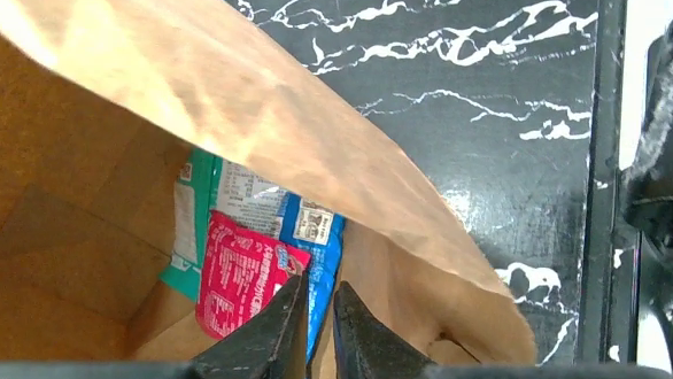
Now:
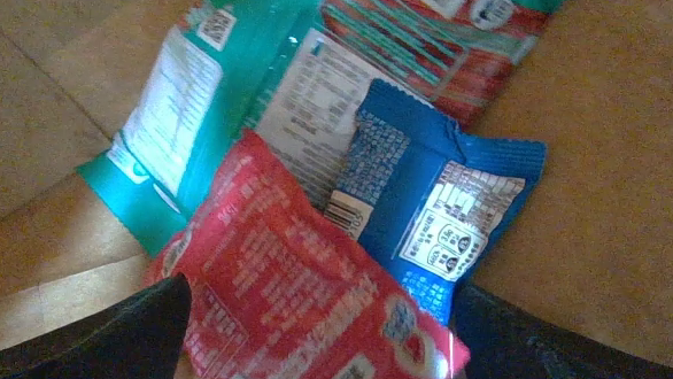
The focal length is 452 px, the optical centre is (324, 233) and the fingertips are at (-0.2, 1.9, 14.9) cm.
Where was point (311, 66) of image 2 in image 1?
[230, 169]
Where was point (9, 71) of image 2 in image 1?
[112, 238]
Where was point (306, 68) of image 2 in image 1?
[228, 171]
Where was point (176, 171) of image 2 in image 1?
[193, 250]
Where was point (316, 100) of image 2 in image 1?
[237, 183]
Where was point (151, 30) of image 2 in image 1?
[168, 191]
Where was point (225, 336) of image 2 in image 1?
[225, 311]
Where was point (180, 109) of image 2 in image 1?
[187, 218]
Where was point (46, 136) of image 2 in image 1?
[138, 266]
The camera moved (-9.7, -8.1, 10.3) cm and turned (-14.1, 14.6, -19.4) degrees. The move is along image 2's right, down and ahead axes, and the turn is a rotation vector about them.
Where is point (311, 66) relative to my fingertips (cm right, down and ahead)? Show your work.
Same point in image 1: (230, 169)
Lens distortion: small
Without the rotation = (230, 169) rotated by (14.1, -14.6, 19.4) degrees = (142, -16)
Disparity in x = 142 − 311 = -169 px
Pixels from centre = 142 − 324 = -182 px
Depth = (focal length × move right − pixels from centre × move ahead) / disparity = (452 × (-9.7) − (-182) × 10.3) / (-169) = (-4384.4 − (-1874.6)) / (-169) = -2509.8 / (-169) = 14.9 cm
Right of the camera = (x − centre x) × depth / focal length = (311 − 324) × 14.9 / 452 = -0.4 cm
Down from the camera = (y − centre y) × depth / focal length = (66 − 233) × 14.9 / 452 = -5.5 cm
From the fingertips = (right, down, depth) − fingertips = (-0.4, -5.5, 14.9) − (-0.2, 1.9, 14.9) = (-0.2, -7.4, 0.0) cm
Between the fingers? no
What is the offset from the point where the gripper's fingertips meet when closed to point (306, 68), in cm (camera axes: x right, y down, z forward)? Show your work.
Same point in image 1: (228, 171)
Lens distortion: small
Without the rotation = (228, 171) rotated by (14.1, -14.6, 19.4) degrees = (139, -15)
Disparity in x = 139 − 306 = -167 px
Pixels from centre = 139 − 324 = -185 px
Depth = (focal length × move right − pixels from centre × move ahead) / disparity = (452 × (-9.7) − (-185) × 10.3) / (-167) = (-4384.4 − (-1905.5)) / (-167) = -2478.9 / (-167) = 14.8 cm
Right of the camera = (x − centre x) × depth / focal length = (306 − 324) × 14.8 / 452 = -0.6 cm
Down from the camera = (y − centre y) × depth / focal length = (68 − 233) × 14.8 / 452 = -5.4 cm
From the fingertips = (right, down, depth) − fingertips = (-0.6, -5.4, 14.8) − (-0.2, 1.9, 14.9) = (-0.4, -7.3, -0.1) cm
Between the fingers? no
